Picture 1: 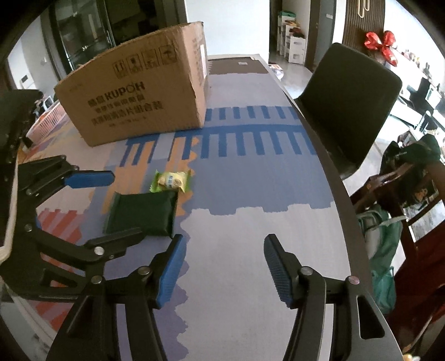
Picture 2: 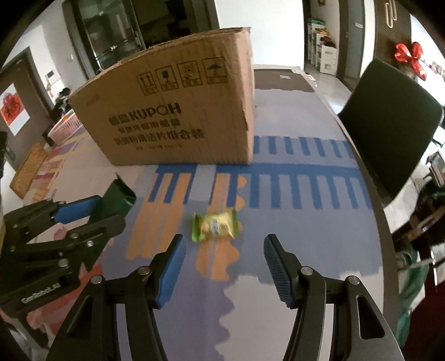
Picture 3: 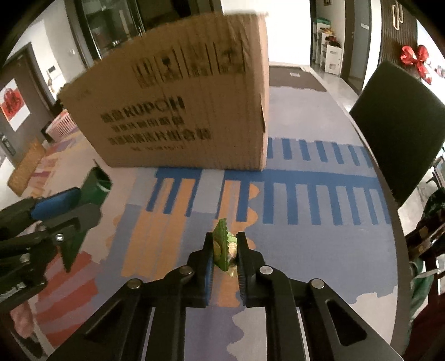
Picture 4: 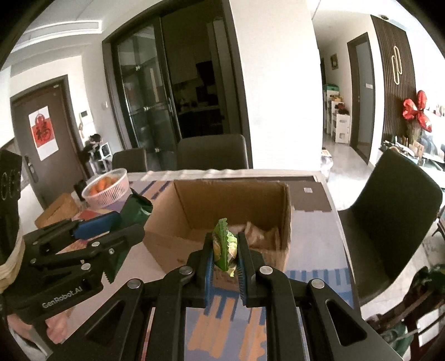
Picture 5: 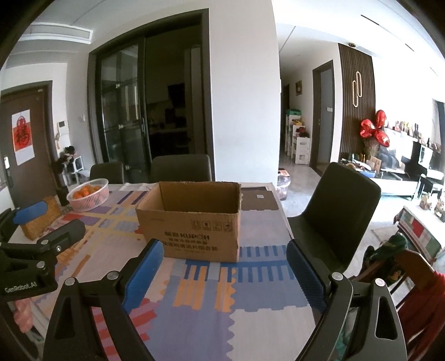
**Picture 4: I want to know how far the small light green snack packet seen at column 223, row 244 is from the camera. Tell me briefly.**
The depth is 3.5 inches.

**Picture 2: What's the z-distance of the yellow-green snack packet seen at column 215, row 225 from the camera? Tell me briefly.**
6.1 inches.

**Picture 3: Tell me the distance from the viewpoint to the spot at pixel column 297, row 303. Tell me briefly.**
I'd say 2.5 inches.

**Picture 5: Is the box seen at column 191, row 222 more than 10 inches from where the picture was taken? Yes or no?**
yes

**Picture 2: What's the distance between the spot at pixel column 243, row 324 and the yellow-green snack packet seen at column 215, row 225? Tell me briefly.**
Estimated: 3.7 inches.

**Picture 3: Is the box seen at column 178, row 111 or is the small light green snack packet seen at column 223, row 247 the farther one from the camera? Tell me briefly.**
The box.

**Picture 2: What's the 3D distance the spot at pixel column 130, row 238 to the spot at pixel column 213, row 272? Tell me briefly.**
I get 4.2 inches.

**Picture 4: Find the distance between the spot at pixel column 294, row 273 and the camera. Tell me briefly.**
Roughly 11.3 inches.

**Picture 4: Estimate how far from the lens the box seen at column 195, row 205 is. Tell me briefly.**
Close to 14.7 inches.

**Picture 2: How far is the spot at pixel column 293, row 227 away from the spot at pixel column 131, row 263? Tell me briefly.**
Somewhere around 6.9 inches.

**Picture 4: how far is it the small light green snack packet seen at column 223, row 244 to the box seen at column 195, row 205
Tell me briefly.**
About 11.5 inches.

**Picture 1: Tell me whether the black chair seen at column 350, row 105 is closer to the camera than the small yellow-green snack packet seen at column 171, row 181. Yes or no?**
no

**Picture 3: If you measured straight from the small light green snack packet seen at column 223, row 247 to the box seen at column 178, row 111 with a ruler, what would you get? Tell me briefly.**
Somewhere around 4.3 inches.

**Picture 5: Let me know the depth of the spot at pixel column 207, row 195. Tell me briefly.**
Roughly 18.5 inches.

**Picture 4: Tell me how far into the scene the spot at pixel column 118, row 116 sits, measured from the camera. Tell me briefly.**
That's 63.9 inches.

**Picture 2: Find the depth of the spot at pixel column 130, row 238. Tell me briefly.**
Around 6.8 inches.

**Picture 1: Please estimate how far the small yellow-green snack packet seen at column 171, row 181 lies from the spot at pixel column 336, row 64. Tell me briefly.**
My estimate is 27.6 inches.

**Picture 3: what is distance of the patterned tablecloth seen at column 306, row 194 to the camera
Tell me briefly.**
I'd say 6.2 inches.

